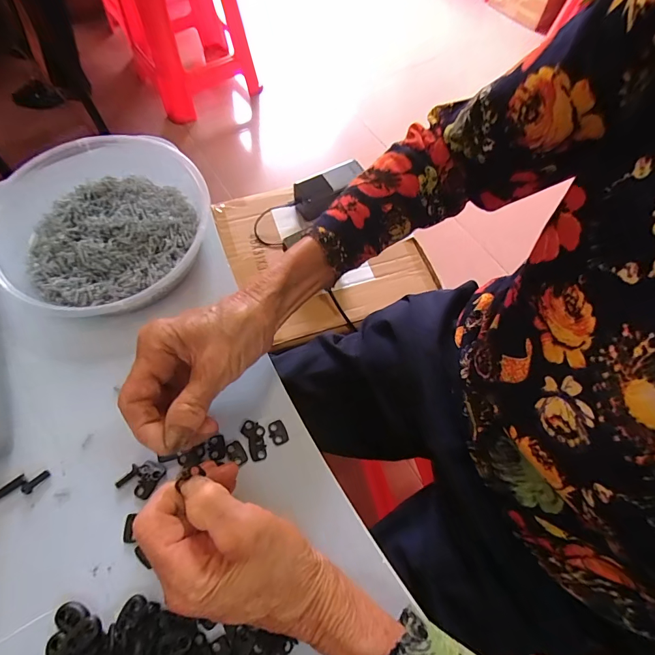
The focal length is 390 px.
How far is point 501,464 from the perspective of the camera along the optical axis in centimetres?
34.0

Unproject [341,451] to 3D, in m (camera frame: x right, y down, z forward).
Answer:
(0.019, 0.169, 0.528)

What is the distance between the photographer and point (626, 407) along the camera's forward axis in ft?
0.73

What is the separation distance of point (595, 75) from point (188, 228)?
0.32 meters

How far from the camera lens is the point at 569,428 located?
0.26 m

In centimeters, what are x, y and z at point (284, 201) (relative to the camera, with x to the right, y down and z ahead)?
(-8.1, -23.4, 72.0)

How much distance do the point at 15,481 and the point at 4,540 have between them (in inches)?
1.50

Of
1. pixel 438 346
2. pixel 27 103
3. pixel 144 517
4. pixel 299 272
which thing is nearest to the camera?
pixel 144 517

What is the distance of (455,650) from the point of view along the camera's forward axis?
0.22m

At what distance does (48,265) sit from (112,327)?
0.249ft

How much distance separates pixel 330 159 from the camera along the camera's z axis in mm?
2172

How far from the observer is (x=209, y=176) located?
1.57 m

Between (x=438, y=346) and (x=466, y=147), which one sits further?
(x=438, y=346)

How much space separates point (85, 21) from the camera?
1.76 m

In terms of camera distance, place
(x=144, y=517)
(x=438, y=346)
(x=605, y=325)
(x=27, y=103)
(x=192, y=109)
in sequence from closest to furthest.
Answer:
1. (x=144, y=517)
2. (x=605, y=325)
3. (x=438, y=346)
4. (x=27, y=103)
5. (x=192, y=109)

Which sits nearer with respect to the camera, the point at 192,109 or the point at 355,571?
the point at 355,571

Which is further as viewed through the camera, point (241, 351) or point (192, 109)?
point (192, 109)

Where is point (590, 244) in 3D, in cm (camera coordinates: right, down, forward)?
(16.7, -5.3, 24.6)

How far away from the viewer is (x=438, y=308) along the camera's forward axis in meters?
0.50

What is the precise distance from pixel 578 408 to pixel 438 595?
0.820ft

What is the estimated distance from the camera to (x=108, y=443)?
0.970ft

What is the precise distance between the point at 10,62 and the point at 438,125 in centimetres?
160.2

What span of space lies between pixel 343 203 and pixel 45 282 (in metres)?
0.26
